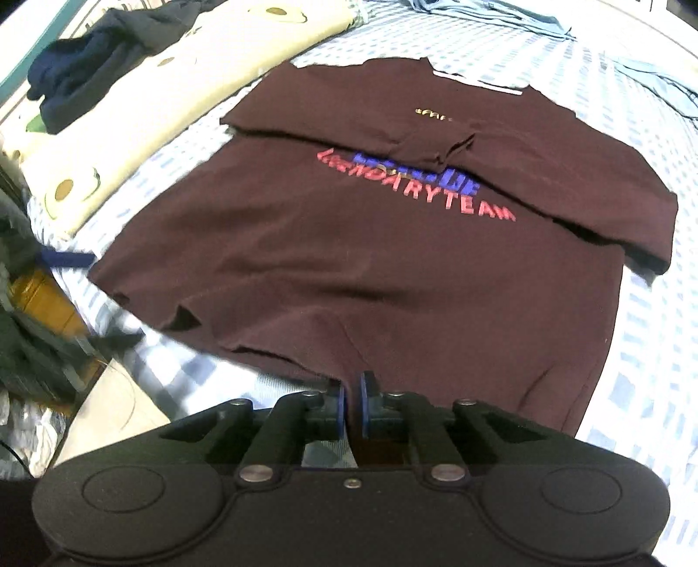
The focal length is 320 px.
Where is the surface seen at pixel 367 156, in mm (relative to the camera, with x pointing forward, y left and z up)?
(357, -17, 170)

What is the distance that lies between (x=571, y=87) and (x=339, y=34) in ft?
2.045

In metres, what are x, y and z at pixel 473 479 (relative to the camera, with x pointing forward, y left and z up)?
(0.053, -0.023, -0.034)

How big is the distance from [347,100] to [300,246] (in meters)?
0.311

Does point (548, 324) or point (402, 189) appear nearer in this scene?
point (548, 324)

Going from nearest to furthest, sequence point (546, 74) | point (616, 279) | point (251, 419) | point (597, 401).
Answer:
point (251, 419) → point (597, 401) → point (616, 279) → point (546, 74)

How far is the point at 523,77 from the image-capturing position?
0.480m

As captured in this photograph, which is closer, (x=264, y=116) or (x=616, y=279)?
(x=616, y=279)

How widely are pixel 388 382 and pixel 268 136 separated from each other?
1.200 feet

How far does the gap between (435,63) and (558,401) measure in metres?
0.638

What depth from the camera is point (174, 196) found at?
32.0 centimetres

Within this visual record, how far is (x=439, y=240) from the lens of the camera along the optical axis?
27.0 centimetres

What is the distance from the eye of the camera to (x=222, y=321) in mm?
250

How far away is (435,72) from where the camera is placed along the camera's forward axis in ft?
1.577

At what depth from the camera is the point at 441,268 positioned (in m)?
0.256

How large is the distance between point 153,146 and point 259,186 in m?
0.301

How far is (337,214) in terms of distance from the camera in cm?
29.1

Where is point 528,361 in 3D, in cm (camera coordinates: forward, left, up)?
(21.2, -12.8, -4.4)

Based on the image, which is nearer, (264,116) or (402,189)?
(402,189)

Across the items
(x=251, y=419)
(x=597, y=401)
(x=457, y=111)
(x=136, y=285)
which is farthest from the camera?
(x=457, y=111)

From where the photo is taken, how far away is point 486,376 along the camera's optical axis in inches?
8.35

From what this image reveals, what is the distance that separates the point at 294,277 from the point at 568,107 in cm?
57.4

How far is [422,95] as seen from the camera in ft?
1.419
